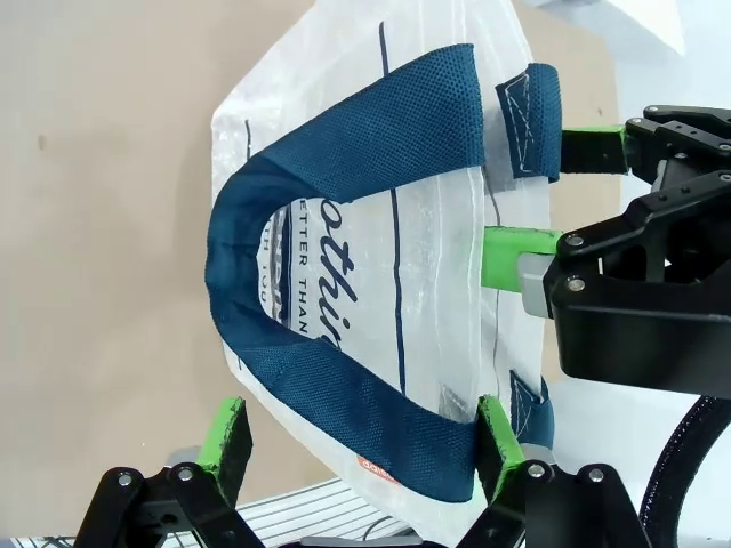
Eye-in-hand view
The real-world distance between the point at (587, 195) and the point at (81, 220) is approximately 667 millimetres.
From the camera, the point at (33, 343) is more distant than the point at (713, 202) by 189 millimetres.
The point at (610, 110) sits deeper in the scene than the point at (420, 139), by 468 millimetres.
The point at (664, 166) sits 126 millimetres from the camera.
